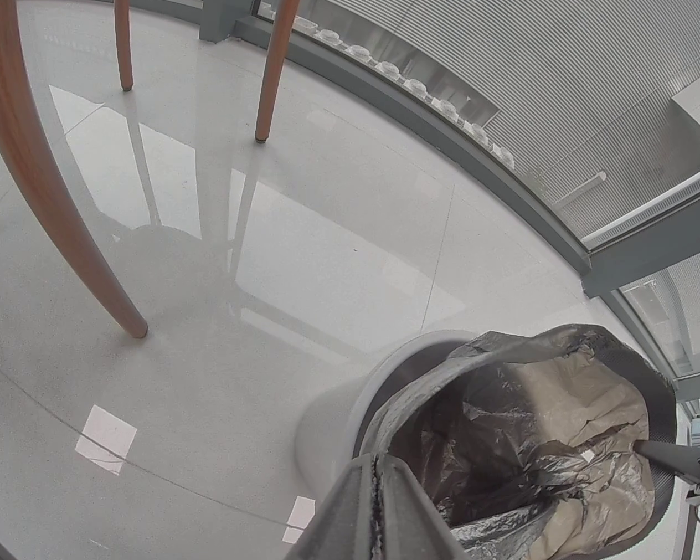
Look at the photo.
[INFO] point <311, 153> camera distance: 53.1 centimeters
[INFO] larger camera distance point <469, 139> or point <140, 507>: point <469, 139>
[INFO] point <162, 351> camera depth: 32.1 centimeters
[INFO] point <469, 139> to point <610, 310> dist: 90.3 centimeters
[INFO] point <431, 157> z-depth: 69.8 centimeters
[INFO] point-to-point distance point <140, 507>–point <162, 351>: 19.8 centimeters
